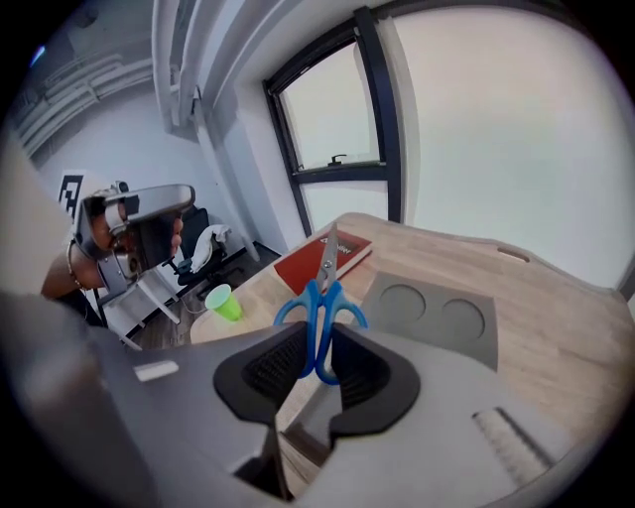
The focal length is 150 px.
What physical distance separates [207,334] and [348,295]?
38.3cm

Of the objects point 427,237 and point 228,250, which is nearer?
point 427,237

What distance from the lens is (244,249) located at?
2.209 metres

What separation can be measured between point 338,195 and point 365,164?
33.8 centimetres

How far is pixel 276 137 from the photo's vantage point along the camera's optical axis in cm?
104.6

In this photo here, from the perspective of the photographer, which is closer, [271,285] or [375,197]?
[271,285]

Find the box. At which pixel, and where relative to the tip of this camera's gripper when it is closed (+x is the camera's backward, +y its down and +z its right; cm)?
(437,316), offset (-8.8, 5.2, 19.6)

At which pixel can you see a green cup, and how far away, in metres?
[225,302], 0.300 metres

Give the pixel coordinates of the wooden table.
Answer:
(556, 326)

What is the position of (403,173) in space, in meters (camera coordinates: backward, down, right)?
(-0.653, -0.396, 0.423)

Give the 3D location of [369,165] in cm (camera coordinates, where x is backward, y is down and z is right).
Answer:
(-76.1, -48.8, 28.2)

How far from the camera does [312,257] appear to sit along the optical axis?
0.427 metres

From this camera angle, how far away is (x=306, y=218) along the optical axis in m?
1.467

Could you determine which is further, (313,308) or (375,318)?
(375,318)

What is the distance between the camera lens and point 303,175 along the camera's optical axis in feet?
3.851

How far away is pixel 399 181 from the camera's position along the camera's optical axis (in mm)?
666

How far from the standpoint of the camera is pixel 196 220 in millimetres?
1500

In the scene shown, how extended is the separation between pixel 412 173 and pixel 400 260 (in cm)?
59.1

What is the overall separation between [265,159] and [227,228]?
0.752 metres

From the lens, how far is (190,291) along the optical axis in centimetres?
172.4
